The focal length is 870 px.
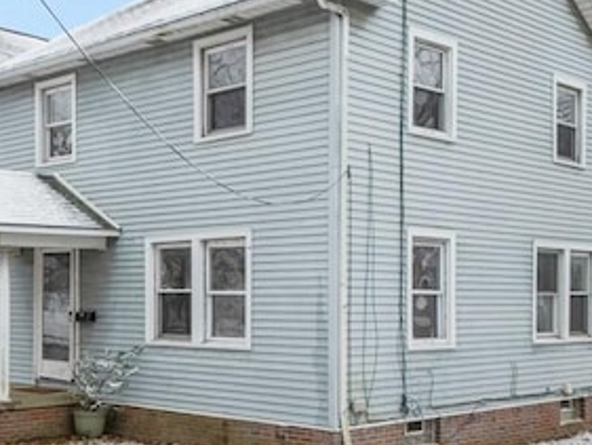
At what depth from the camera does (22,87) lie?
13414 millimetres

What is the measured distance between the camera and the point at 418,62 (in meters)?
11.0

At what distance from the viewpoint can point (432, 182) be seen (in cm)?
1085

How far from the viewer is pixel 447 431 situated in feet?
35.0

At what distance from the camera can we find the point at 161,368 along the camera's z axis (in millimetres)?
11024

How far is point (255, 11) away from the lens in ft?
33.3

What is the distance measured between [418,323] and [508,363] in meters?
2.00

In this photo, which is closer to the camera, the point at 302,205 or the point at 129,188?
the point at 302,205

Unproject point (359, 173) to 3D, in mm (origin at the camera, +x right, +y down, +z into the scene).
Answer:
(691, -523, 9859)

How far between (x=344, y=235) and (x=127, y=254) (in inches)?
137

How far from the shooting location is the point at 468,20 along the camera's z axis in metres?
11.7

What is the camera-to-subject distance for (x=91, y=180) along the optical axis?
12195mm

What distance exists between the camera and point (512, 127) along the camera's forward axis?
40.3 feet

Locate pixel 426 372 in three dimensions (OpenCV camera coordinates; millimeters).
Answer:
(1568, 1815, 10506)

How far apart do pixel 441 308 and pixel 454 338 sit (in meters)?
0.40

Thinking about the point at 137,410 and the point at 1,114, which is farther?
the point at 1,114

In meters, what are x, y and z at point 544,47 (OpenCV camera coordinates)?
(3.53, -2.46, 13.03)

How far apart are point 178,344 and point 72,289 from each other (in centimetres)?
222

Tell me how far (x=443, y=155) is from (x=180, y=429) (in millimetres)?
4729

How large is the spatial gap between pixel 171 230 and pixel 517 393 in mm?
5200

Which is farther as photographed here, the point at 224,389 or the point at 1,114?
the point at 1,114
